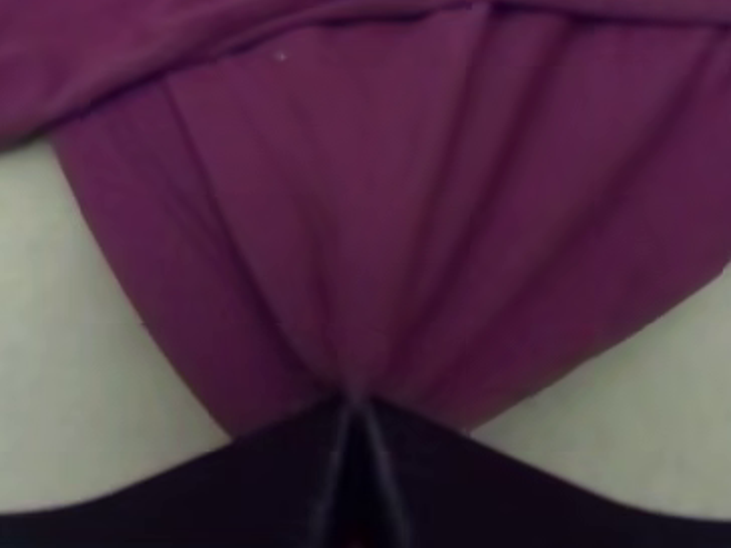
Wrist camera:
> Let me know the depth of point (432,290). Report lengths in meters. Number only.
0.202
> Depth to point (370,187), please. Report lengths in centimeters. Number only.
20.4
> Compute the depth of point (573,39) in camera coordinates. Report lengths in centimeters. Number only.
24.8
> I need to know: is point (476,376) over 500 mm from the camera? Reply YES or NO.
NO.
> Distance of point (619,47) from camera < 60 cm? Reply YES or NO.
YES.
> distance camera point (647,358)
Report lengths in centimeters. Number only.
22.4
